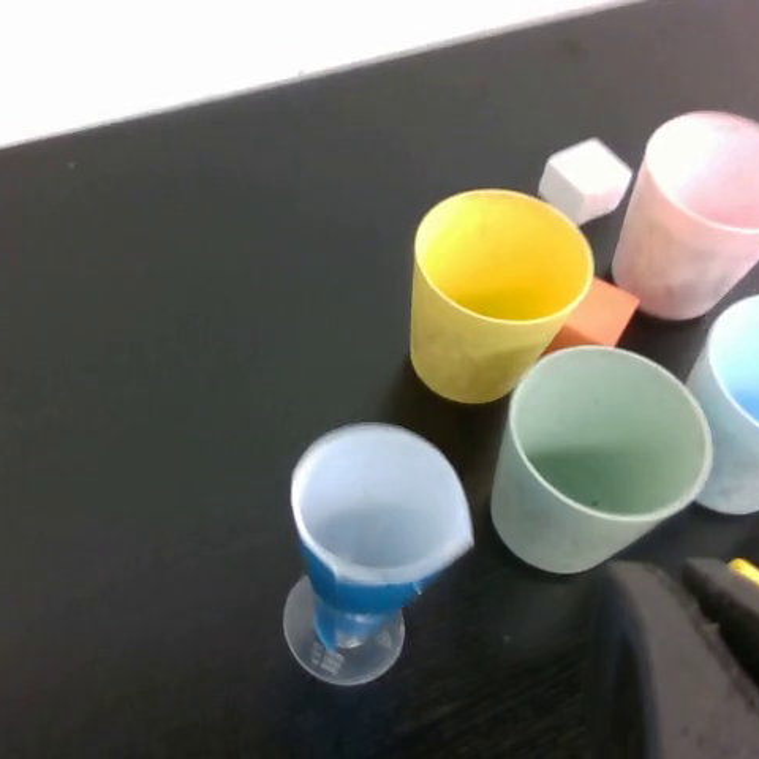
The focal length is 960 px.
After rotating the frame by 180°, which direction from the pink cup located at (x=720, y=188), right or left, would you look to find the green cup located at (x=604, y=457)? Format: JSON
Answer: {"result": "right"}
Does the pink cup located at (x=720, y=188) fall inside the left half of the frame? Format: JSON
Answer: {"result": "no"}
